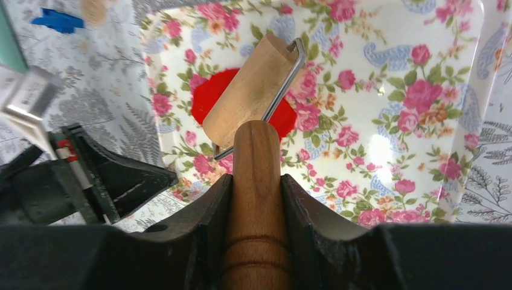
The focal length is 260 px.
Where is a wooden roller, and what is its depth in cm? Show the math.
Pixel: (247, 96)
Opposite edges: (215, 143), (286, 43)
Span in the image = √((286 - 215)² + (143 - 43)²) = 123 px
Real span ≈ 9.7 cm
Depth = focal length × real span / span in the image = 260 × 9.7 / 123 = 20.5 cm
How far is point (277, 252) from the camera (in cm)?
9.8
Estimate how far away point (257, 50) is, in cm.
18.6
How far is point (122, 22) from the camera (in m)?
0.285
